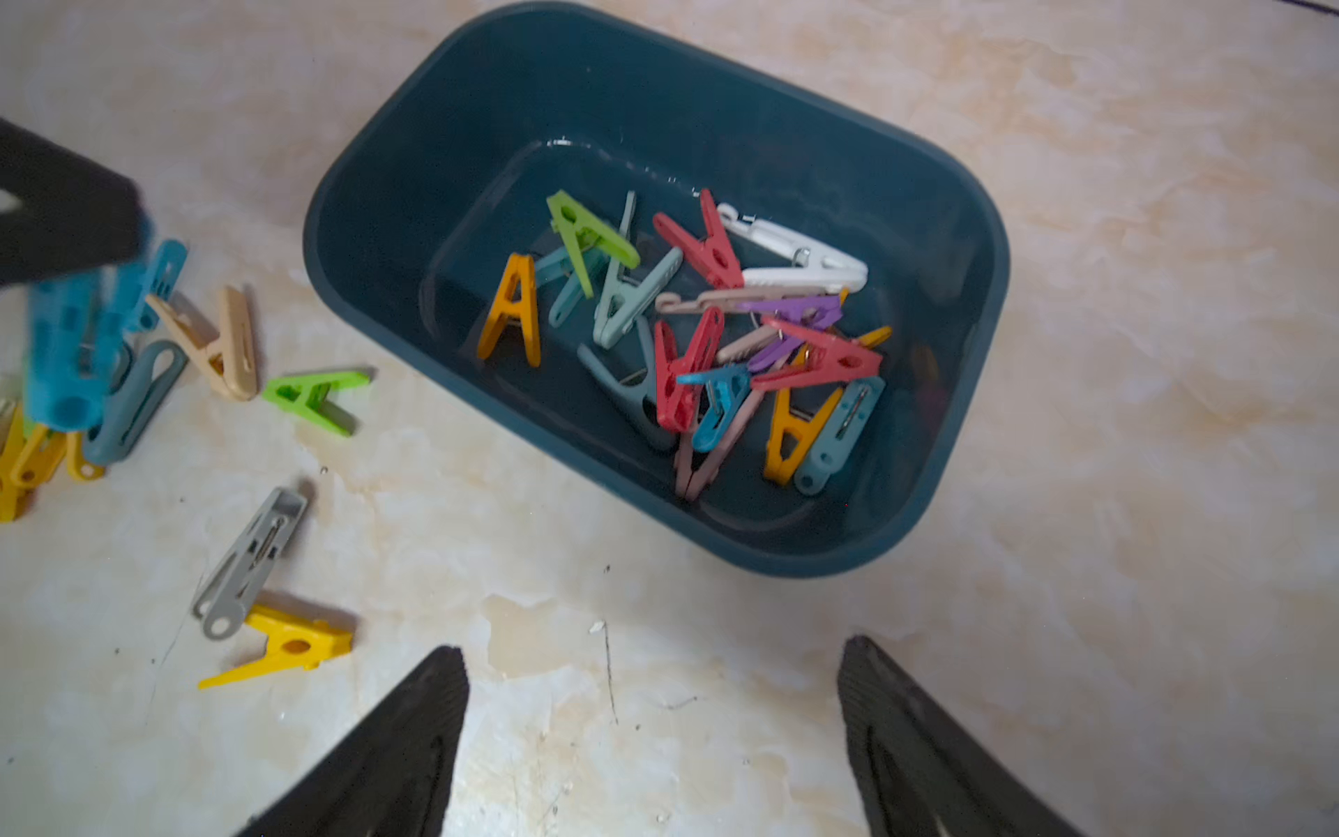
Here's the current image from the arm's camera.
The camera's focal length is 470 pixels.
How wide does the dark teal storage box seen at column 555, row 97 measure? Reply in plain English.
Answer:
Probably around 168 mm.
Whats the length of the dark teal storage box seen at column 555, row 97
Reply in plain English.
Answer:
Best guess, 250 mm.
What's the distance to the dark teal storage box seen at column 555, row 97 from the camera position? Reply in plain English.
Answer:
The depth is 241 mm.
How distant is the green clothespin seen at column 295, row 393 from the dark teal storage box seen at column 555, row 97? Reply in plain English.
Answer:
The distance is about 189 mm.
